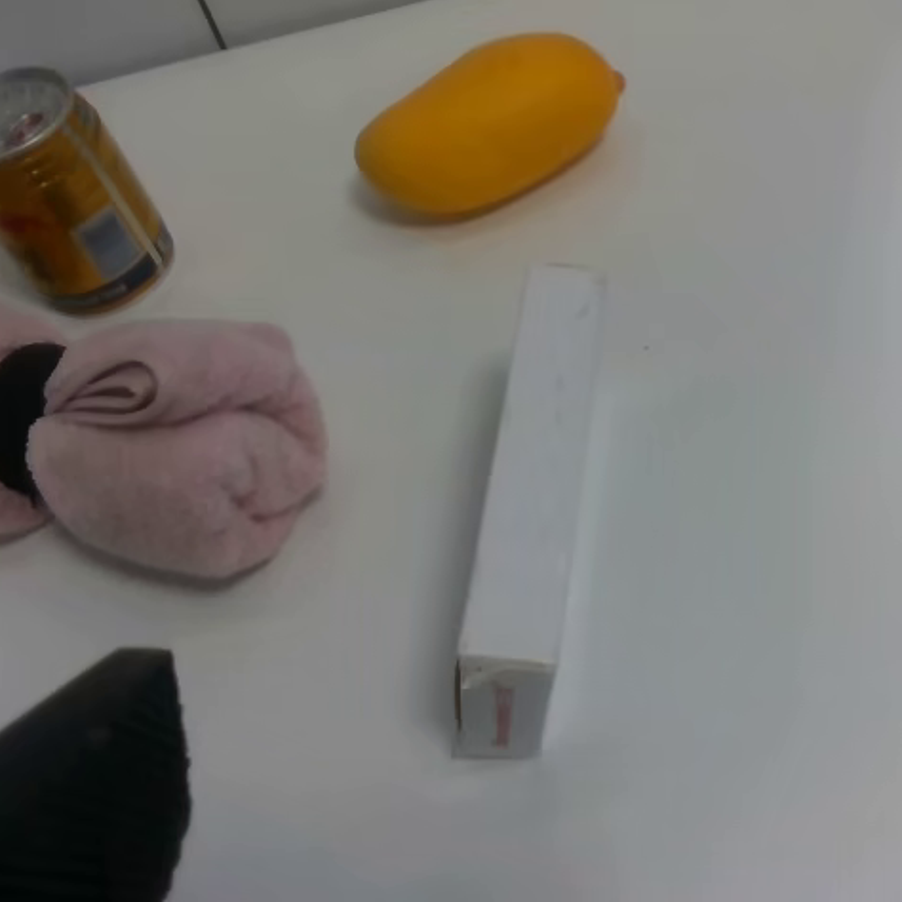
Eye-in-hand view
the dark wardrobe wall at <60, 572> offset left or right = no dark wardrobe wall in view
